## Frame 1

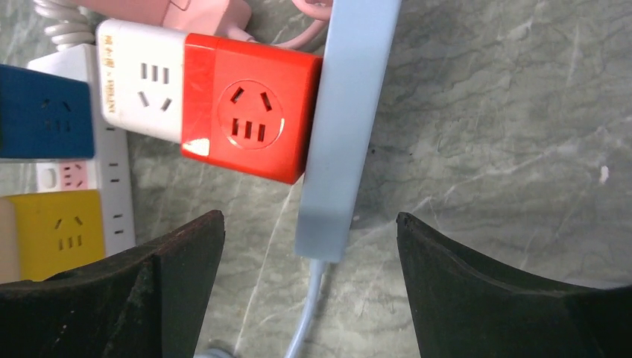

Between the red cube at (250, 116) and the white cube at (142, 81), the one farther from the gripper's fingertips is the white cube.
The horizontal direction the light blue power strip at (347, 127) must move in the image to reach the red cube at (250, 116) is left.
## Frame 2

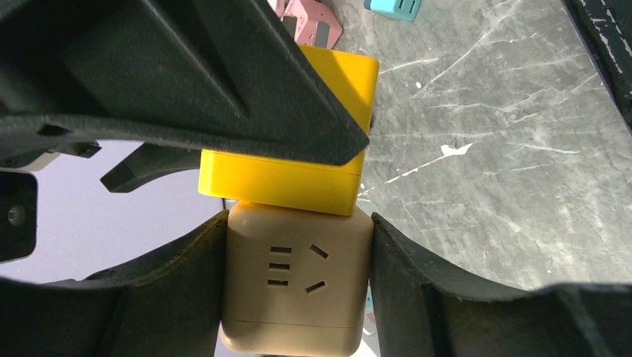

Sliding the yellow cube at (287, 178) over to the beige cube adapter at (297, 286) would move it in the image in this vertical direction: down.
